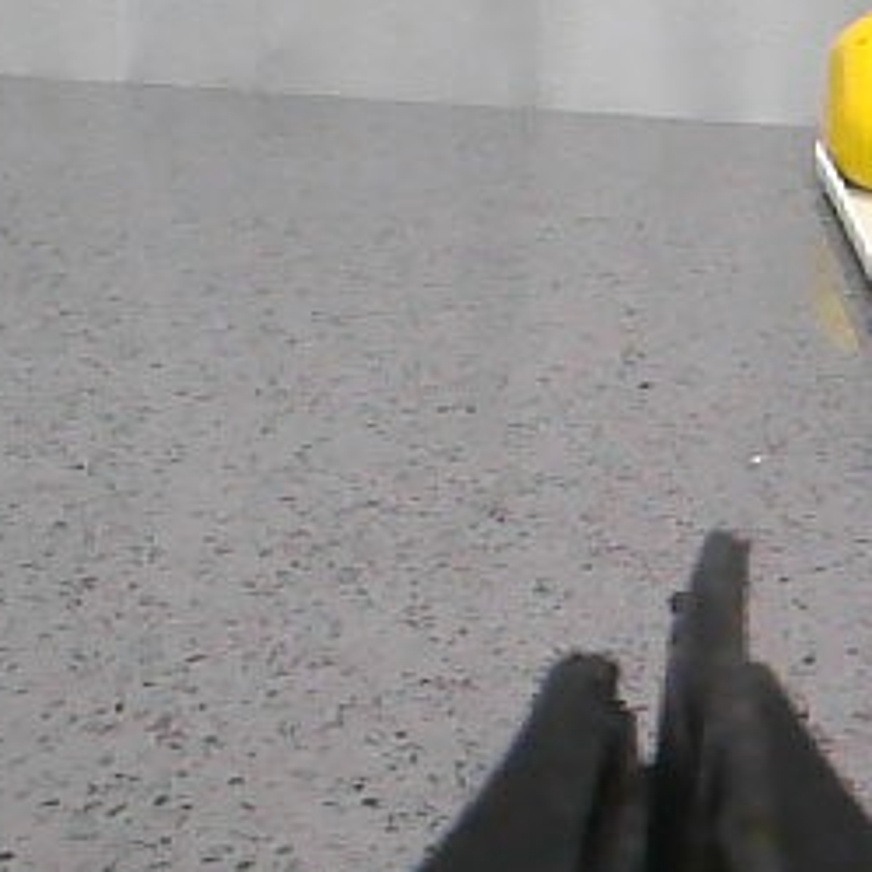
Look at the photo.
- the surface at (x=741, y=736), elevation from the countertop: 10.4cm
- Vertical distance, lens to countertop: 16.0cm
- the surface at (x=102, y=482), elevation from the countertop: 0.0cm
